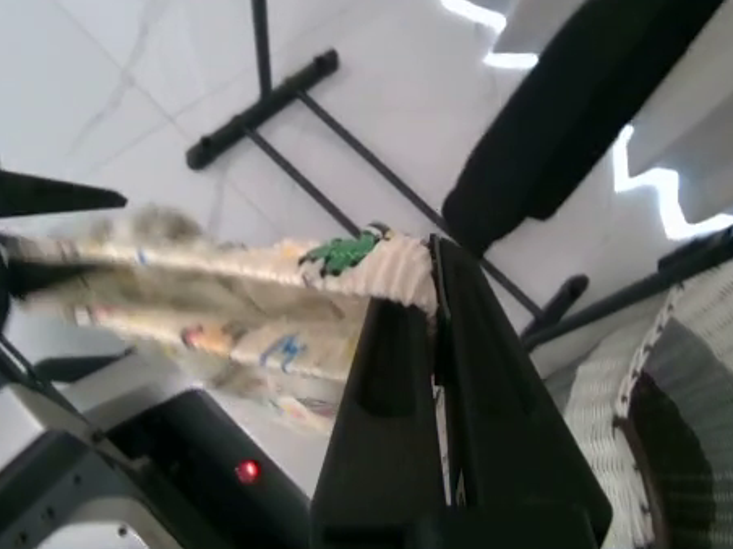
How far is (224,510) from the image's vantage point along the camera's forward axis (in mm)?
654

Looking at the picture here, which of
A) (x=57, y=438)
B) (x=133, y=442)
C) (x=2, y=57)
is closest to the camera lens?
(x=57, y=438)

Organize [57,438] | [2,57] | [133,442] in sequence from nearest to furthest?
[57,438], [133,442], [2,57]

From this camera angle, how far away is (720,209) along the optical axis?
1.077 meters

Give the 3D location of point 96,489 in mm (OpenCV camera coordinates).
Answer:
(-225, 180, 441)

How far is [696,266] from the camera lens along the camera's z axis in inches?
22.06

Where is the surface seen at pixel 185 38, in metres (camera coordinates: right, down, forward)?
(-0.386, -0.508, 1.120)

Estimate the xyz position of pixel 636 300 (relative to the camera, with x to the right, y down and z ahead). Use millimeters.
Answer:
(348, 33, 661)

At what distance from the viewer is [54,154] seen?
101.3 cm

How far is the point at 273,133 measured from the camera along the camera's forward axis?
108.6 centimetres

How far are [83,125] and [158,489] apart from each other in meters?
0.822

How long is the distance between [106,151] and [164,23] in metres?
0.323

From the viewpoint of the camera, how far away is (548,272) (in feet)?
3.546

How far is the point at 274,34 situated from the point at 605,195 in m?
0.813

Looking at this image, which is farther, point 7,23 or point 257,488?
point 7,23

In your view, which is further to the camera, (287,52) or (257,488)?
(287,52)

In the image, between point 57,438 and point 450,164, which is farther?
point 450,164

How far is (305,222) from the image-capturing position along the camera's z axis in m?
1.040

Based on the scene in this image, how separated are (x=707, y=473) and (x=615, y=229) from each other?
20.44 inches

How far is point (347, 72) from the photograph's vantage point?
115.5cm

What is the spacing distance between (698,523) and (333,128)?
38.11 inches

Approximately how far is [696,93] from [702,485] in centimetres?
70.6

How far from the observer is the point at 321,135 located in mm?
1100
